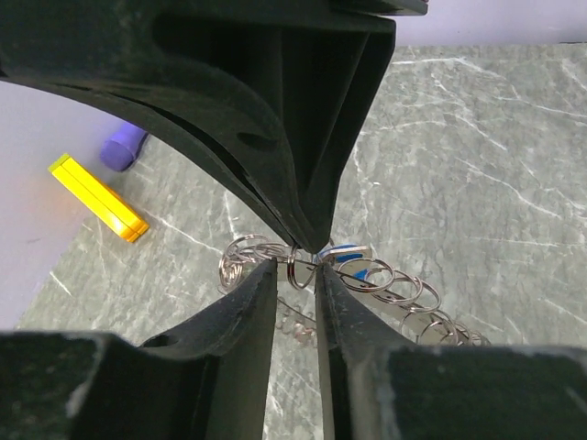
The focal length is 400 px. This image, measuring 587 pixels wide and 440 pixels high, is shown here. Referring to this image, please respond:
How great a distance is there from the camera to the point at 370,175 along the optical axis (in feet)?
1.632

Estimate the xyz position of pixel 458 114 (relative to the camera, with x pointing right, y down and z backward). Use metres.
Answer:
(0.215, -0.138, -0.505)

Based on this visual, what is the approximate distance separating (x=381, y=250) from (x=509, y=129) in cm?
22.2

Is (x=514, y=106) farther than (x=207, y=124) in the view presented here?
Yes

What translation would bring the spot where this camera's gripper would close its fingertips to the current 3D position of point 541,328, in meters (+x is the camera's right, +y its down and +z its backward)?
(0.227, 0.081, -0.200)

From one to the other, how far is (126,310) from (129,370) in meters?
0.519

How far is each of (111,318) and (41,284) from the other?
0.147m

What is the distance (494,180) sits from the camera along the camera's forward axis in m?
0.441

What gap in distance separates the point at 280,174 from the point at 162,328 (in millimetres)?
431

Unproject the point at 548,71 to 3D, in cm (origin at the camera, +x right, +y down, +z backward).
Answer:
(33.2, -19.4, -49.6)

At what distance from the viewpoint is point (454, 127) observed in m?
0.495

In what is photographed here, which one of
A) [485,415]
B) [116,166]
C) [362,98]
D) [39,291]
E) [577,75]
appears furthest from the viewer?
[116,166]

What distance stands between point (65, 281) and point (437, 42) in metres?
0.641

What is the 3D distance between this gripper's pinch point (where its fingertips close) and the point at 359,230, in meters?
0.321

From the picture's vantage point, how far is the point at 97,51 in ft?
0.136

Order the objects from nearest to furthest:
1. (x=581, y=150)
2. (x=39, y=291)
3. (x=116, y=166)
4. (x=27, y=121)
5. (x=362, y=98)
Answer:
1. (x=362, y=98)
2. (x=581, y=150)
3. (x=27, y=121)
4. (x=39, y=291)
5. (x=116, y=166)

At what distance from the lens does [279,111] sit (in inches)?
2.96

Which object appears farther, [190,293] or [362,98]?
[190,293]

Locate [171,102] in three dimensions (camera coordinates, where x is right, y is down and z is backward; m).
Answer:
(-0.019, -0.018, -0.062)

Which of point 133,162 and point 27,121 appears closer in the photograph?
point 27,121

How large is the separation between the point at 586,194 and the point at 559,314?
0.139 meters

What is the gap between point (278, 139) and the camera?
8.1 centimetres

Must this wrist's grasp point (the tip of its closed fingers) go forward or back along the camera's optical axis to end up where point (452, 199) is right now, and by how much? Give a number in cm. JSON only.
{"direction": "forward", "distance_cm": 29.5}

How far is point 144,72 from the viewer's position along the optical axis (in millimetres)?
44

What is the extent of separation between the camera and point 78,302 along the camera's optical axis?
535 mm

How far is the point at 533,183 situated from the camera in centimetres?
42.4

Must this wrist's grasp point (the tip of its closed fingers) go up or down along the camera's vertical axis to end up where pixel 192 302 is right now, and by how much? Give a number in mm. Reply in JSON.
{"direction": "down", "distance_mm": 81}
